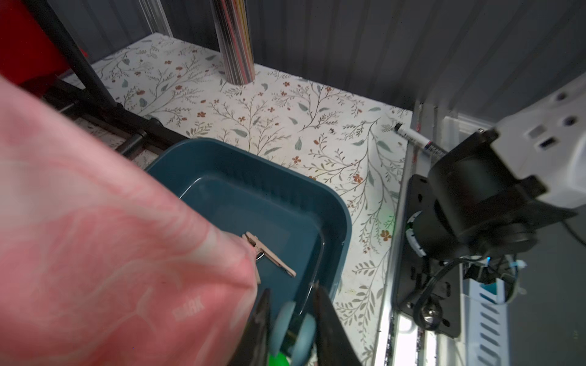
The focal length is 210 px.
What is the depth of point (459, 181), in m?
0.18
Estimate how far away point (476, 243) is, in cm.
17.8
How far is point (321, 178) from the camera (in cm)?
32.9
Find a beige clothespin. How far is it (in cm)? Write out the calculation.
Pixel: (261, 248)
Edge pixels: (245, 234), (292, 276)
Size in pixels = √((292 − 245)² + (276 − 234)²) = 63 px
Real size ≈ 7.5 cm
Distance from the camera = focal length × real size ÷ size in pixels = 210 × 7.5 ÷ 63 = 25.0 cm
